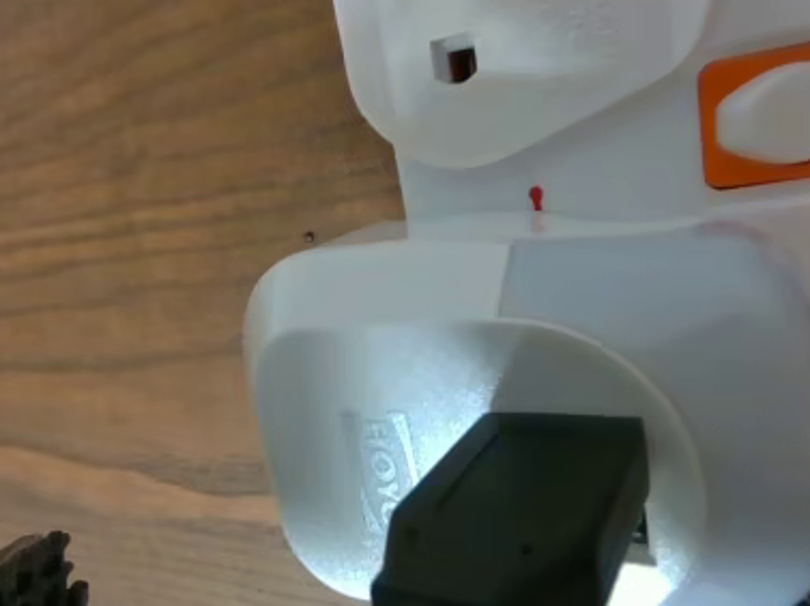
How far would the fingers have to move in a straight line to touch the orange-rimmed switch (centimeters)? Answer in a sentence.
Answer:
The orange-rimmed switch is located 7.7 centimetres from the end effector's fingertips.
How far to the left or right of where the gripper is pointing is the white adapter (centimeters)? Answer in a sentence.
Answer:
The sideways correction needed to align the end effector with the white adapter is 0.1 centimetres to the right.
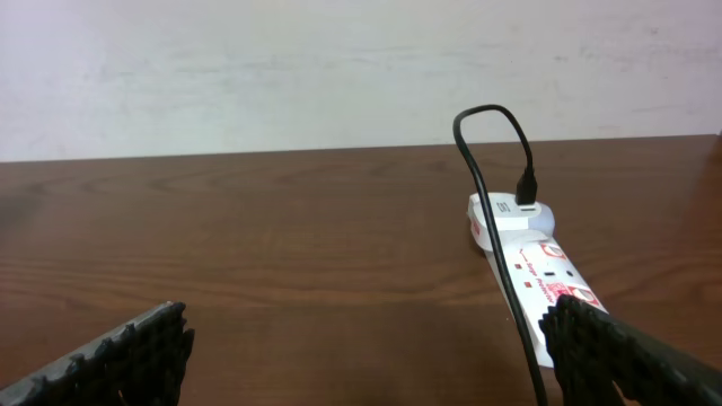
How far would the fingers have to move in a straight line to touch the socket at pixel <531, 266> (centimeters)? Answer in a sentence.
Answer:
The socket at pixel <531, 266> is located 26.1 centimetres from the end effector's fingertips.
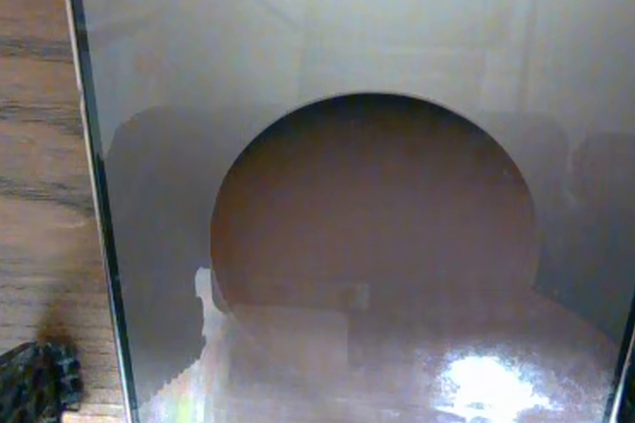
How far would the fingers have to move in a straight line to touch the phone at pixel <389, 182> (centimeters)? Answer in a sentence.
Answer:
The phone at pixel <389, 182> is located 3.8 centimetres from the end effector's fingertips.
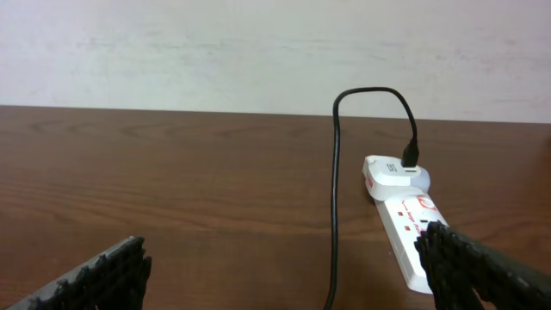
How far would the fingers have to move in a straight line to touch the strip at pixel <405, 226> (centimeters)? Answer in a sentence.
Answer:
The strip at pixel <405, 226> is located 25.2 centimetres from the end effector's fingertips.
